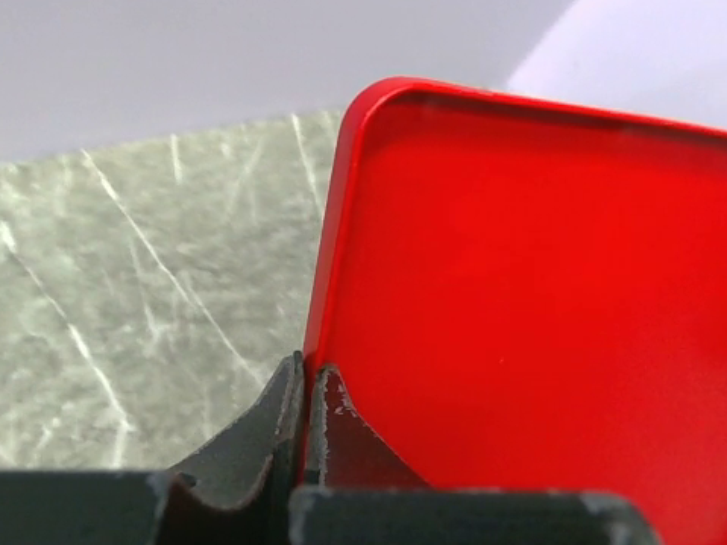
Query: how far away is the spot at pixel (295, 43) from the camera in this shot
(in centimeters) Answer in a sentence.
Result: The camera is separated from the spot at pixel (295, 43) by 59.8 cm.
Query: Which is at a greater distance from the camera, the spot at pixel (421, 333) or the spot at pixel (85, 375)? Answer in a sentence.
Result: Between the spot at pixel (421, 333) and the spot at pixel (85, 375), the more distant from the lens is the spot at pixel (85, 375).
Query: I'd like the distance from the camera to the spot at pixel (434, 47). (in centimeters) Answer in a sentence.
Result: The estimated depth of the spot at pixel (434, 47) from the camera is 74.4 cm.
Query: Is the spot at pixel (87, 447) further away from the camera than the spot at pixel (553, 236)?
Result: Yes.
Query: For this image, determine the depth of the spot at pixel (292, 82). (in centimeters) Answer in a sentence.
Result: The camera depth at the spot at pixel (292, 82) is 65.2 cm.
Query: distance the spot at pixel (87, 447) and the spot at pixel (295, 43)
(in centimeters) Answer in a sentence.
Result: The distance from the spot at pixel (87, 447) to the spot at pixel (295, 43) is 42.0 cm.
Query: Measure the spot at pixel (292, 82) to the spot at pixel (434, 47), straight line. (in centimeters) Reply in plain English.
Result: Straight-line distance, the spot at pixel (292, 82) to the spot at pixel (434, 47): 20.1 cm.
